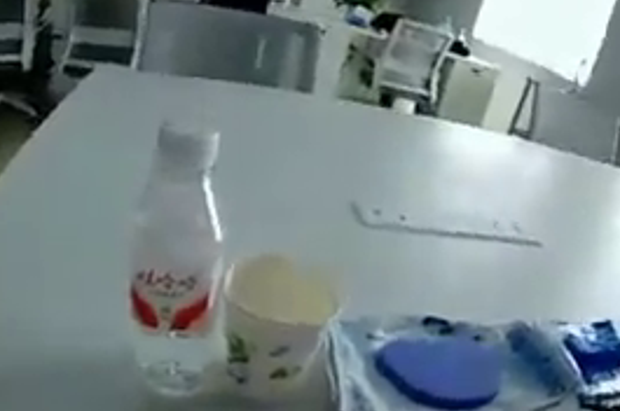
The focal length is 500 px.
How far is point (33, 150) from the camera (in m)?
0.531
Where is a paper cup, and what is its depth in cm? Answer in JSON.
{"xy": [279, 302], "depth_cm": 30.5}
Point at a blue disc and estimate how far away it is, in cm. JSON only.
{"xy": [445, 372], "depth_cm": 37.9}
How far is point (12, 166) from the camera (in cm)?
48.4
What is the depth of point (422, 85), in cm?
340.1
